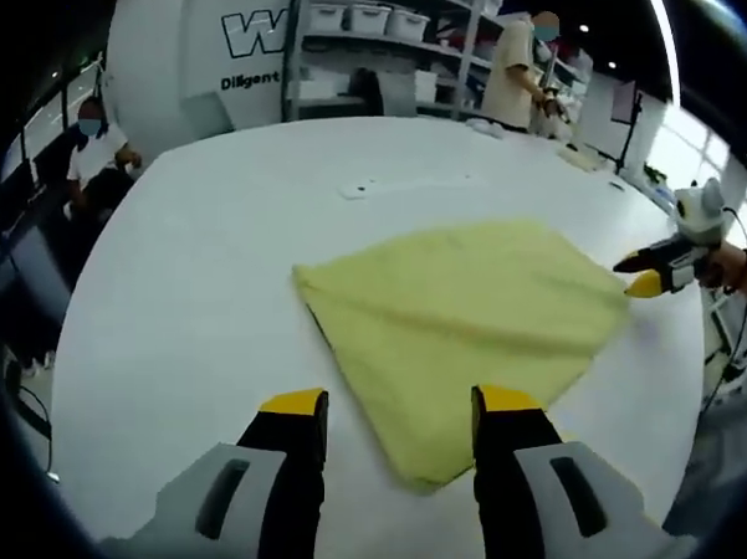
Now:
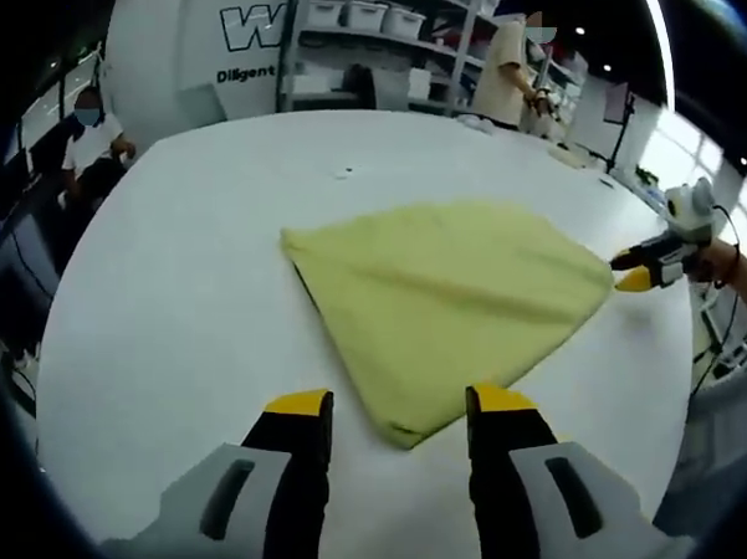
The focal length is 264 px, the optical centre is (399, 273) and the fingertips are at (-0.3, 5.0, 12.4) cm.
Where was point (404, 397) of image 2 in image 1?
[424, 447]
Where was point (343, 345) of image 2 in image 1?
[365, 398]
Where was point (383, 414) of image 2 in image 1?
[405, 464]
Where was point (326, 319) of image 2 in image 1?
[343, 367]
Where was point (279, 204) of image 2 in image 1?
[288, 231]
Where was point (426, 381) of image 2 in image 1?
[445, 430]
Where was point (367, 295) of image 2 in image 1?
[384, 339]
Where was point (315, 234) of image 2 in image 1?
[328, 269]
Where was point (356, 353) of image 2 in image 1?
[376, 404]
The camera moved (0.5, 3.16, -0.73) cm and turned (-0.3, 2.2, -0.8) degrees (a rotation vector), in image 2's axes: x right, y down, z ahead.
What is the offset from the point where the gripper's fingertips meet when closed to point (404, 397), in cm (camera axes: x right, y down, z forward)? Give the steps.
Same point in image 1: (424, 447)
Lens distortion: too large to triangulate
Estimated depth ≈ 14.6 cm
Right of the camera ≈ 0.3 cm
Down from the camera ≈ 7.5 cm
Offset = (right, down, depth) - fingertips = (0.3, 7.5, 14.6) - (-0.3, 5.0, 12.4) = (0.6, 2.5, 2.2) cm
Between the fingers? no
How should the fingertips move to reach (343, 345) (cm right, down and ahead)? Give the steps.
Same point in image 1: (365, 398)
Lens distortion: too large to triangulate
Estimated depth ≈ 16.4 cm
Right of the camera ≈ -3.6 cm
Down from the camera ≈ 4.7 cm
Offset = (right, down, depth) - fingertips = (-3.6, 4.7, 16.4) - (-0.3, 5.0, 12.4) = (-3.3, -0.3, 4.0) cm
Between the fingers? no
